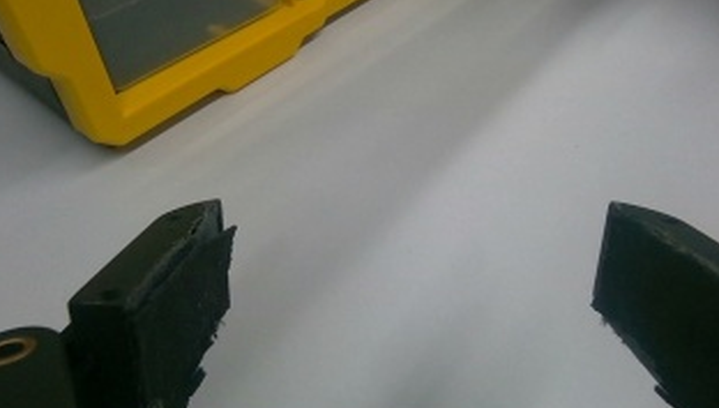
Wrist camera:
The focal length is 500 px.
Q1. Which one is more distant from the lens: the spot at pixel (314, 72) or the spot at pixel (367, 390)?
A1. the spot at pixel (314, 72)

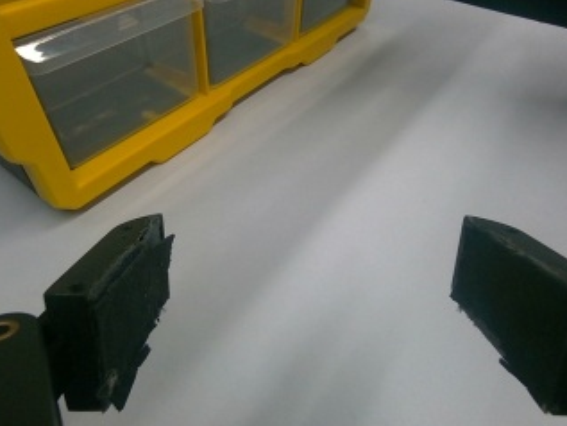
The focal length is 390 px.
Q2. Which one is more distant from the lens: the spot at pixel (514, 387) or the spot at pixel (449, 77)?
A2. the spot at pixel (449, 77)

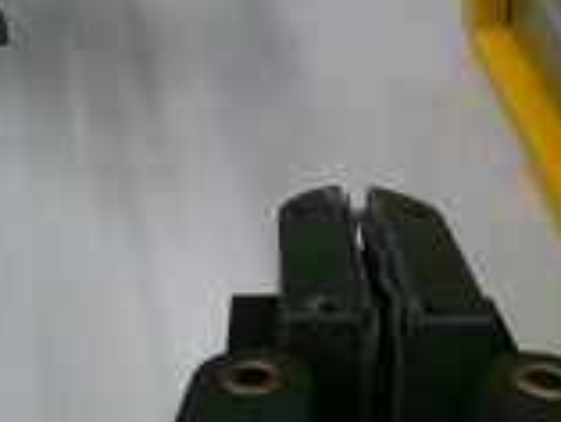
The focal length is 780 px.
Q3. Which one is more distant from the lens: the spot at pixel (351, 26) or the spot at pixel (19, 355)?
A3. the spot at pixel (351, 26)

